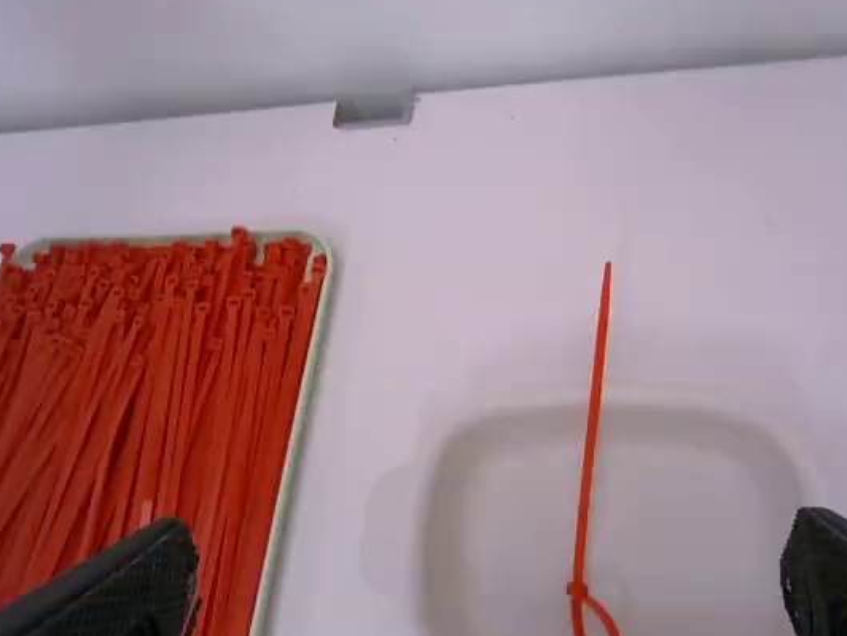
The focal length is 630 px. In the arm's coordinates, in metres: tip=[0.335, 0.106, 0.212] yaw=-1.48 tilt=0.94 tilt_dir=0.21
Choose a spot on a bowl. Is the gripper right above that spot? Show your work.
Bowl: pixel (435, 525)
Spot straight below the gripper: (569, 617)
Gap right in the image ≈ -0.063 m
Gap up in the image ≈ 0.042 m
Image right, in the arm's axes = (cos(yaw), sin(yaw)) = (cos(-1.48), sin(-1.48)) = (0.091, -0.996)
Image up, in the arm's axes = (-sin(yaw), cos(yaw)) = (0.996, 0.091)
Move = gap right × image right + gap up × image up = -0.063 × (0.091, -0.996) + 0.042 × (0.996, 0.091) = (0.036, 0.067) m
Target = tip + move = (0.335, 0.106) + (0.036, 0.067) = (0.371, 0.173) m
Length of the move = √(0.036² + 0.067²) = 0.076 m
Lined up (within 0.02 m)? 0.076 ≥ 0.02, so no
